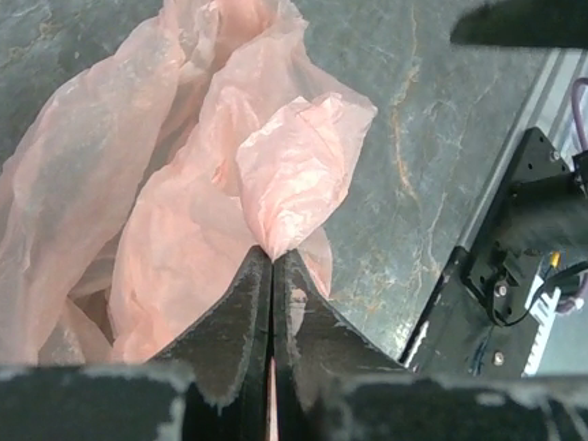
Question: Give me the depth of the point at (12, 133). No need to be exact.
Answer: Estimated at 12 in.

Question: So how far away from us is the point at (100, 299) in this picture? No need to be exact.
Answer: 11 in or so.

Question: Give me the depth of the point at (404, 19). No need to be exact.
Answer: Depth: 20 in.

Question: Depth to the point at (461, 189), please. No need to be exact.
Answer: About 20 in from the camera.

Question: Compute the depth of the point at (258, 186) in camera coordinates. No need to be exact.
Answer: Depth: 6 in.

